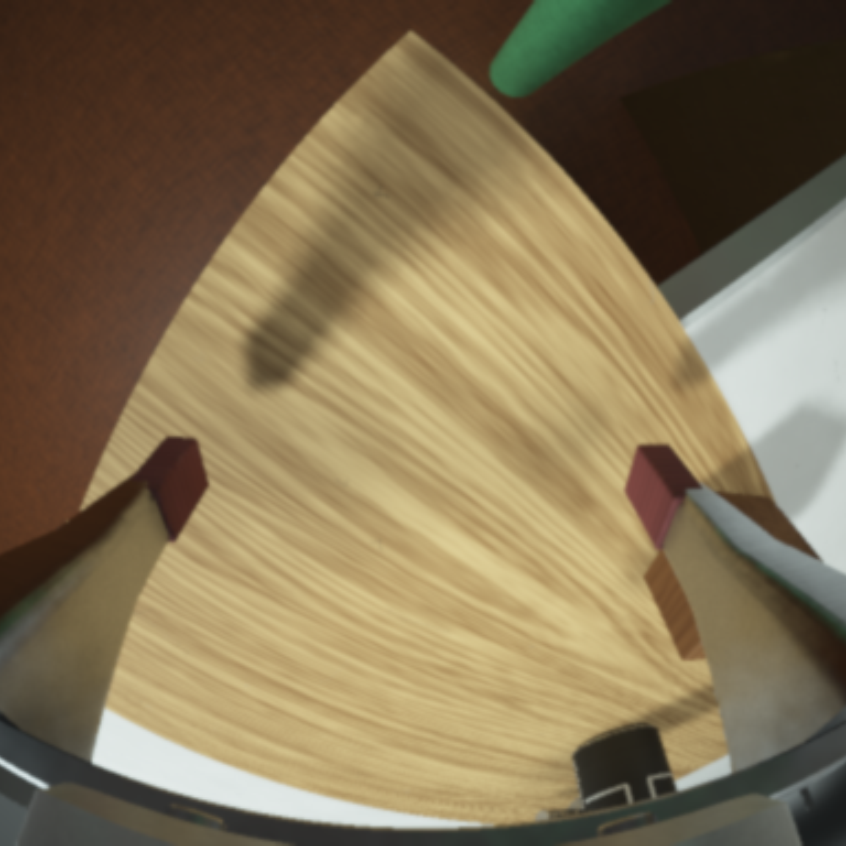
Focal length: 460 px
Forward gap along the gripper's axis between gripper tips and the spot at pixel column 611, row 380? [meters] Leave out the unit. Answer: 0.023
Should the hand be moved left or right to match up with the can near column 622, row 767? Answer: right
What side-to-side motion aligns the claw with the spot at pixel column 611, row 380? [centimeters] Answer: right by 5.3
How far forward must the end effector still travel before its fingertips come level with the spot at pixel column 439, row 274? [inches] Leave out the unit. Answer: 0.9
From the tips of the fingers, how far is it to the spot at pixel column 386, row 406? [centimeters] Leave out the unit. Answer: 2.4
